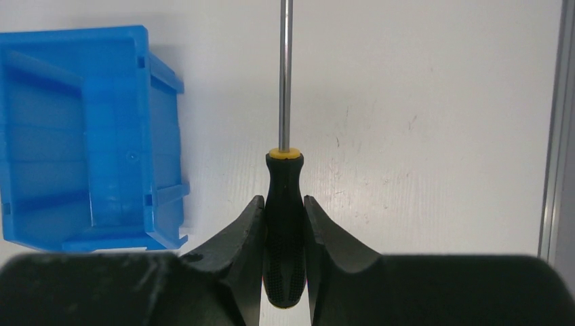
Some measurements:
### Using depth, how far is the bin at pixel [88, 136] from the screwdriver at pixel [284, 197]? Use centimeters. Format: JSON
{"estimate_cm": 37.5}

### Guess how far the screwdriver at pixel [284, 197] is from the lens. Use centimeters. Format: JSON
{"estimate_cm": 13.5}

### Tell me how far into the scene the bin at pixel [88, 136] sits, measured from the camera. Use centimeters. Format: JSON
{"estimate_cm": 39.2}

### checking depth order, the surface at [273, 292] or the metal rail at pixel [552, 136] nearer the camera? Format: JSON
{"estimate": "surface at [273, 292]"}

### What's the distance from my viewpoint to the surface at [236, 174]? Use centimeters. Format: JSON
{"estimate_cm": 39.8}

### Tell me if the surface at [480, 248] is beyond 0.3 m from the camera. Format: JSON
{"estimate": true}

